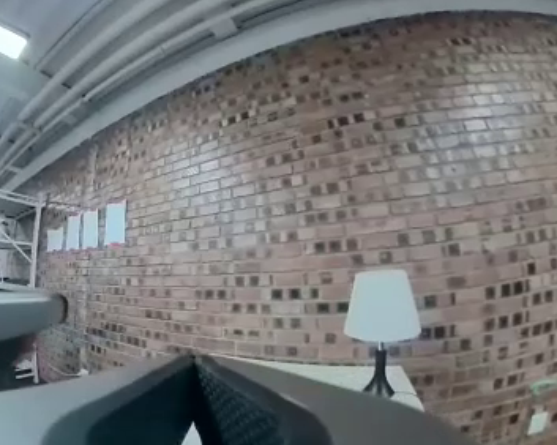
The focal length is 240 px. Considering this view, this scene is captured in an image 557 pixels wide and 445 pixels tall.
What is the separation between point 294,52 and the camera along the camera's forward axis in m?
1.167

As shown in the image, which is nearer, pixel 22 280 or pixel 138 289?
pixel 138 289

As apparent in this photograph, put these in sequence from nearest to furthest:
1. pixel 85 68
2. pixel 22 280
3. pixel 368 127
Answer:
pixel 368 127, pixel 85 68, pixel 22 280

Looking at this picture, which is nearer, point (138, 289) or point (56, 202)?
point (138, 289)

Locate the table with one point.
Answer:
(341, 376)

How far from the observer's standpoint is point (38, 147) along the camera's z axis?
1.746 m

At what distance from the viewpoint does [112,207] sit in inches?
49.81

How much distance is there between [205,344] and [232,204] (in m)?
0.678

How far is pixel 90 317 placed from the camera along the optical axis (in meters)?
1.165

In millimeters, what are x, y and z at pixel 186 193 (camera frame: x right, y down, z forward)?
(-463, -157, 1161)

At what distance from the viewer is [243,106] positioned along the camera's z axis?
46.32 inches

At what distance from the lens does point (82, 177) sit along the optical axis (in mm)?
1409

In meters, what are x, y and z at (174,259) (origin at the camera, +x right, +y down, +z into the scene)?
(-0.517, 0.190, 1.111)

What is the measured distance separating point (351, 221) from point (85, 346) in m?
1.771

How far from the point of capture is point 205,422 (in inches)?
3.12

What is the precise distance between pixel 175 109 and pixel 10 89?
5.006 feet

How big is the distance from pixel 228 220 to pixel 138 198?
61.8 cm

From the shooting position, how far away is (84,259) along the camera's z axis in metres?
1.259
